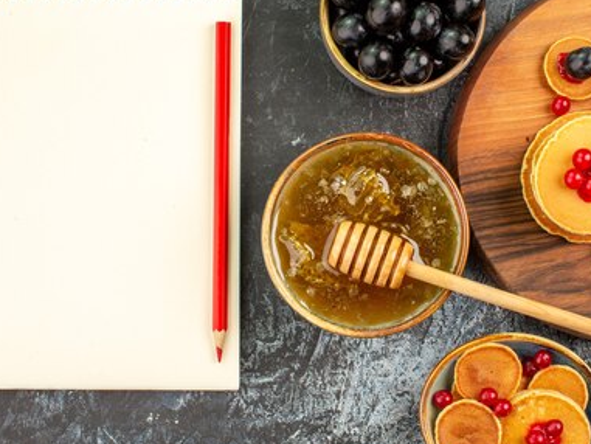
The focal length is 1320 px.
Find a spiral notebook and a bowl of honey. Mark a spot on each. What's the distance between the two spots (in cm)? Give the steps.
Spiral notebook: at (89, 180), depth ≈ 69.9 cm
Bowl of honey: at (369, 201), depth ≈ 66.6 cm
Difference across the image ≈ 14.9 cm
Depth difference = 69.9 - 66.6 = 3.3 cm
Total distance = sqrt(difference across the image^2 + depth difference^2) = sqrt(14.9^2 + 3.3^2) = 15.3 cm
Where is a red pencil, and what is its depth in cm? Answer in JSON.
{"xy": [221, 183], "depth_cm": 68.9}
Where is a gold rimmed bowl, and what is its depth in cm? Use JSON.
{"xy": [317, 247], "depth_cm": 66.0}
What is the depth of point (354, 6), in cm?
64.6
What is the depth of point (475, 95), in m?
0.681
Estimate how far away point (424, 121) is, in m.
0.707
